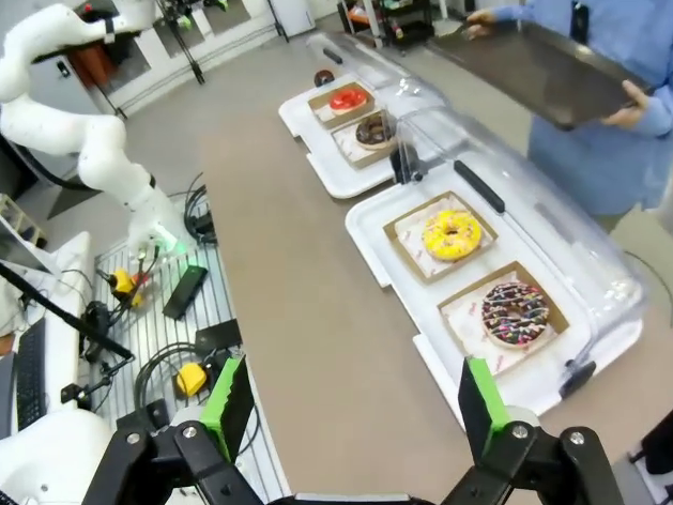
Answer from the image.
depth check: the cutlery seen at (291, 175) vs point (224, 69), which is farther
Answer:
I can't find the cutlery in this picture.
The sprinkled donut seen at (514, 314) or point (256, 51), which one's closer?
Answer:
the sprinkled donut seen at (514, 314)
